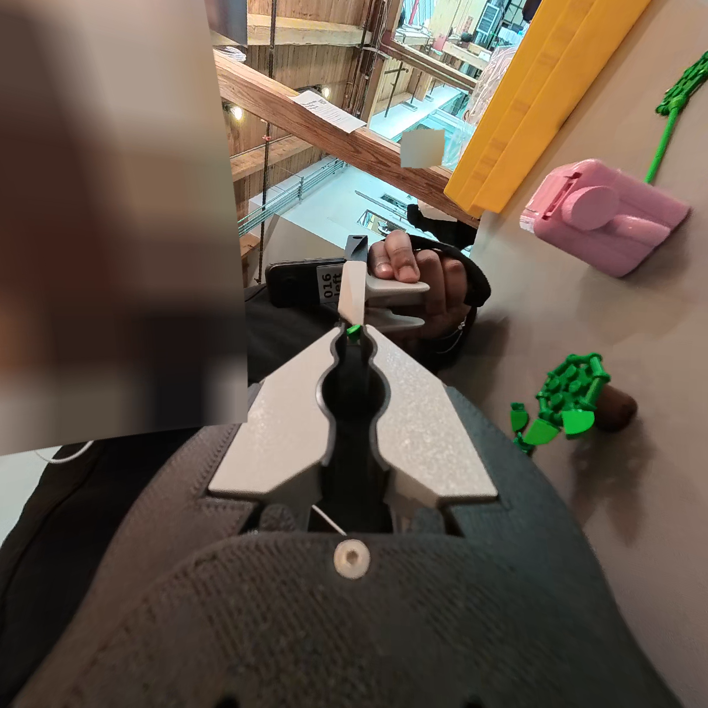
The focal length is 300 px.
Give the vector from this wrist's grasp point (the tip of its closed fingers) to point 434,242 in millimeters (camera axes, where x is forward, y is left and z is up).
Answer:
(95, -67, 78)

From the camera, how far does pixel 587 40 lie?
1.127 ft

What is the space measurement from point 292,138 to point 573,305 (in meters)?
5.26

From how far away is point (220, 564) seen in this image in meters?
0.05

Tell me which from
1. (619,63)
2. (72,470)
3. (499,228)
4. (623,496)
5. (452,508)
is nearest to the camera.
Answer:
(452,508)

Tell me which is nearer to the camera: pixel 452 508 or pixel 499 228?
pixel 452 508

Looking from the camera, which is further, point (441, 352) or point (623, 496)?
point (441, 352)

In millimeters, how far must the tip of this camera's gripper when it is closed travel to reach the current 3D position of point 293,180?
5321

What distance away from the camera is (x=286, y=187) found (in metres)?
4.47

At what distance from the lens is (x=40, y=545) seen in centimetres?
20.1

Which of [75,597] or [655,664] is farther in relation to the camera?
[75,597]

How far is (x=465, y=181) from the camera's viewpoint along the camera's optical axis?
484 millimetres

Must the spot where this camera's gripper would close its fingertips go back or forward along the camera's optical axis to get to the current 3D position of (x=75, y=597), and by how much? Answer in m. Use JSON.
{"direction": "forward", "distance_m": 0.036}

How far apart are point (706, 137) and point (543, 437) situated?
0.16 meters

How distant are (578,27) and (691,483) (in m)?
0.51

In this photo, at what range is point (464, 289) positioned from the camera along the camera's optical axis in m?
0.24

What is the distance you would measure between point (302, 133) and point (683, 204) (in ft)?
7.36

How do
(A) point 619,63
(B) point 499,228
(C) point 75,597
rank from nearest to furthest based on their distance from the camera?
(C) point 75,597 < (A) point 619,63 < (B) point 499,228

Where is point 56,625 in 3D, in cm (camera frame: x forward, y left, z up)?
(18.1, 18.1, -16.5)

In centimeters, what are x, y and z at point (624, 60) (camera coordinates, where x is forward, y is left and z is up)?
(30.2, -27.4, 29.8)

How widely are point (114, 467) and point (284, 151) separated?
486.5 centimetres

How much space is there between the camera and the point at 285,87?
5.947 feet

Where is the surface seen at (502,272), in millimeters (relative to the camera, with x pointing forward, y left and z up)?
(326, -163, 90)

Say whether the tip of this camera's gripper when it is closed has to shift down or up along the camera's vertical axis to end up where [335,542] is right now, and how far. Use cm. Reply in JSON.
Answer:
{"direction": "down", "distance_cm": 4.8}

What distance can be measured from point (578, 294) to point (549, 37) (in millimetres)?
397

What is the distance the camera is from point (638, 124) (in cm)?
20.5

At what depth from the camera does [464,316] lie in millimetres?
297
